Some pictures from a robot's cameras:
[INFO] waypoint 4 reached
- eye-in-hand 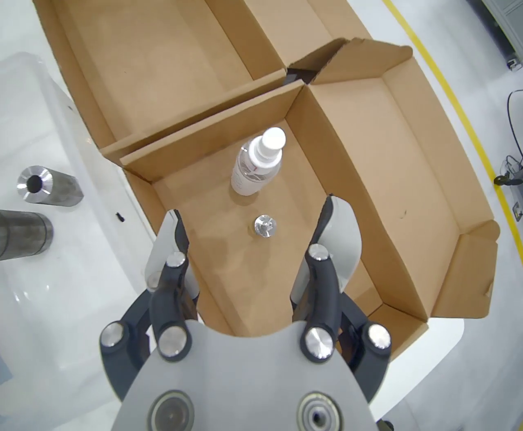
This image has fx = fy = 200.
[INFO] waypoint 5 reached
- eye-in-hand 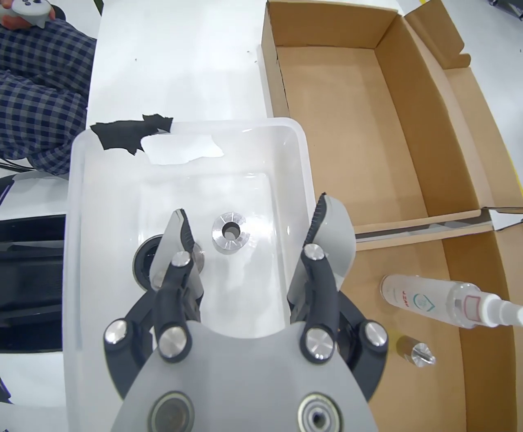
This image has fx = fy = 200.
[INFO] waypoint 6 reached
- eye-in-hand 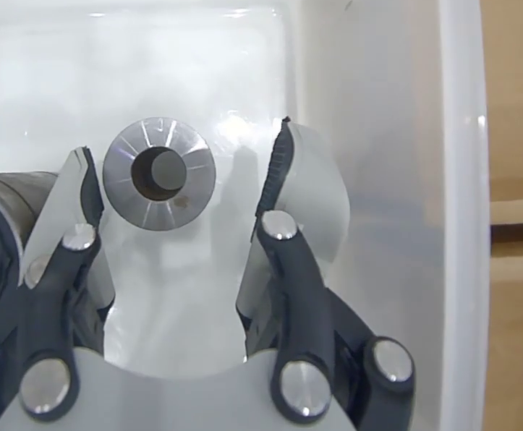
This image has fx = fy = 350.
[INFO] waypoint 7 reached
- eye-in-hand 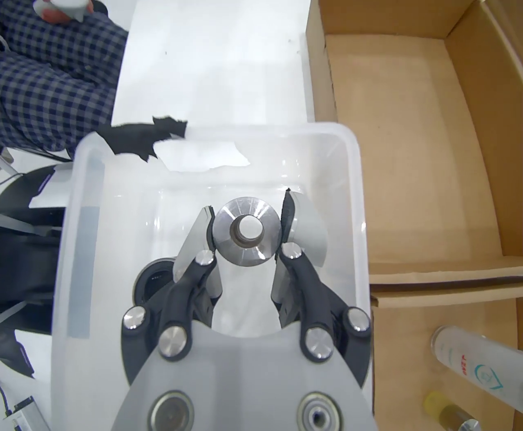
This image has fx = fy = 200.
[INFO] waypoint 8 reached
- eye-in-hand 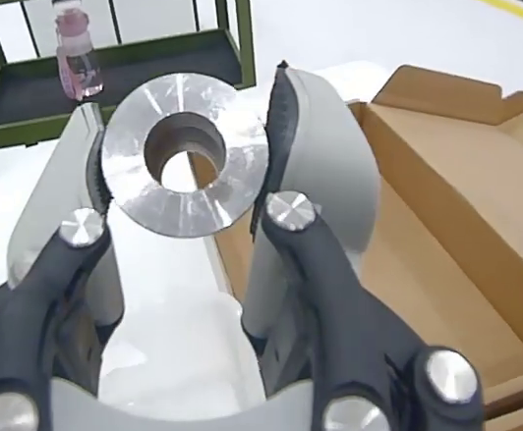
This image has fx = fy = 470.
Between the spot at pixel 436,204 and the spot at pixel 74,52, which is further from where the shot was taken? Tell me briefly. That's the spot at pixel 74,52.
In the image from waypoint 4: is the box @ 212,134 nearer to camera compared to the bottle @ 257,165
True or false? False
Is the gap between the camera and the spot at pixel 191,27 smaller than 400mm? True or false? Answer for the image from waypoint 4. True
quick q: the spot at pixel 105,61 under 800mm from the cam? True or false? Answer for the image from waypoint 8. False
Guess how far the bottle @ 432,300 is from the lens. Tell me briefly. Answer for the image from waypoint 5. Maybe 169mm.
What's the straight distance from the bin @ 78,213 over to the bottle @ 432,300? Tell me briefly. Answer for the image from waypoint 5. Roughly 318mm in a straight line.
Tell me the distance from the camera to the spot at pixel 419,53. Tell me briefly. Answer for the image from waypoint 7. 239mm, roughly.
